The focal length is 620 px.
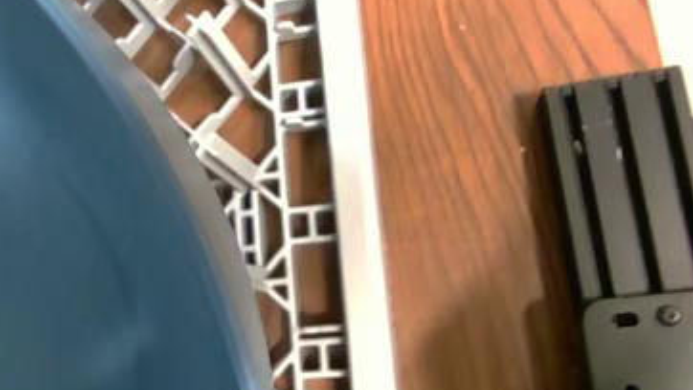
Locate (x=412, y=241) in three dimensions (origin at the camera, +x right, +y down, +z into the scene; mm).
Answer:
(32, 24, 323)

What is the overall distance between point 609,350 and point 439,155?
11.9 cm

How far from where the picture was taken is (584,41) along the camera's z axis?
0.331 meters

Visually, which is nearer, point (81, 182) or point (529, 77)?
point (81, 182)

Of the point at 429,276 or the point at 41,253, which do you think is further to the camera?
the point at 429,276

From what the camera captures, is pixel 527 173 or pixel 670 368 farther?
pixel 527 173

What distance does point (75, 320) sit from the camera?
0.126 meters

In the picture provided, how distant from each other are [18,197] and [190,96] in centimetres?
22.3

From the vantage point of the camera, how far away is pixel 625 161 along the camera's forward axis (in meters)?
0.305

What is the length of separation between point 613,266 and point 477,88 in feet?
0.355

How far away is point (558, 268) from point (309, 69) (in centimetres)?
15.9

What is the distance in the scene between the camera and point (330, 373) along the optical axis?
29.9cm

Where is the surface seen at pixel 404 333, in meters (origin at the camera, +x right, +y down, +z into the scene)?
(0.028, 0.070, 0.315)

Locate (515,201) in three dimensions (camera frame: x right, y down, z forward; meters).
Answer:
(0.082, 0.004, 0.321)

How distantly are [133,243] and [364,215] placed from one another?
0.620 feet

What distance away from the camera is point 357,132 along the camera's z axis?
0.308m

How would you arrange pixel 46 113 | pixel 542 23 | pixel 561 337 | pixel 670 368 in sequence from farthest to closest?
pixel 542 23 → pixel 561 337 → pixel 670 368 → pixel 46 113

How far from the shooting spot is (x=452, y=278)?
0.318 metres

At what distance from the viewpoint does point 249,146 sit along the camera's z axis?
0.331 m

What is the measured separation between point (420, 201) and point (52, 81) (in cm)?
23.3

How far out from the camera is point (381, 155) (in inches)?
13.09

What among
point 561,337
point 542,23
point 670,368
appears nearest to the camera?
point 670,368

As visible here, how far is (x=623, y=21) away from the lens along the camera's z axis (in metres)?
0.331
